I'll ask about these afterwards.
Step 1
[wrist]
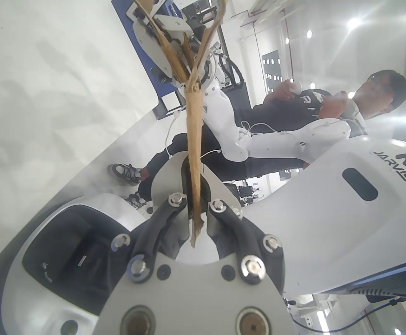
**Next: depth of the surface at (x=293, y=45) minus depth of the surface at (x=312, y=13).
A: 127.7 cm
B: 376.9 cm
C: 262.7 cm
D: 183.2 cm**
A

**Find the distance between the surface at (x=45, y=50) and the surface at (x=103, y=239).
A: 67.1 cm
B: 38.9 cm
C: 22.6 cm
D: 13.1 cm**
A

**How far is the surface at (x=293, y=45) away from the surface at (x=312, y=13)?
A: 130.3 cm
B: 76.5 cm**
A

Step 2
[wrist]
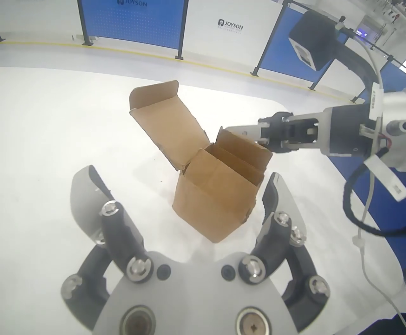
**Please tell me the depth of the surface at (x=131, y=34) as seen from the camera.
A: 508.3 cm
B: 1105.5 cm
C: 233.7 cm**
C

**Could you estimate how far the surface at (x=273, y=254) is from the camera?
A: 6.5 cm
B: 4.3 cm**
A

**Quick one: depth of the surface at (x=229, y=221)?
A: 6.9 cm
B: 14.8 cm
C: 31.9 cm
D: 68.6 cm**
B

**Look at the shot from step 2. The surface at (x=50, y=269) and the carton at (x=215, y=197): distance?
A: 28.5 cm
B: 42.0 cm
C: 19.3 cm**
C

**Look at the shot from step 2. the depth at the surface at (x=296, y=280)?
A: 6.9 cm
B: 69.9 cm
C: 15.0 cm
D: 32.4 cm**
A

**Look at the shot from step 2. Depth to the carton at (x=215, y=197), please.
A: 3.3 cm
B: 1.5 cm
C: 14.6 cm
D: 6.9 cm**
C

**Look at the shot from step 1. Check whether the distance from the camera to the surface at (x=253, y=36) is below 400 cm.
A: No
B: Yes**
A

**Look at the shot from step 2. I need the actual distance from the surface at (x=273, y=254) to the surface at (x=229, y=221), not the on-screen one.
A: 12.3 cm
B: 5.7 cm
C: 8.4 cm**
C

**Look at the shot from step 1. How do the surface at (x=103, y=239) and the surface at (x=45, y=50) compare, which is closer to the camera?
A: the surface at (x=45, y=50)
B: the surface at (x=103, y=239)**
A

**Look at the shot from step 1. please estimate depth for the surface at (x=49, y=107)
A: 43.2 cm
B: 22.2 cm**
B

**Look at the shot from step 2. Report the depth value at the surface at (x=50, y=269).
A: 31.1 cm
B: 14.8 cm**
B

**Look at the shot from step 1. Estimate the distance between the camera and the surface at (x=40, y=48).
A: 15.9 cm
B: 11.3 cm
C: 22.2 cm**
C

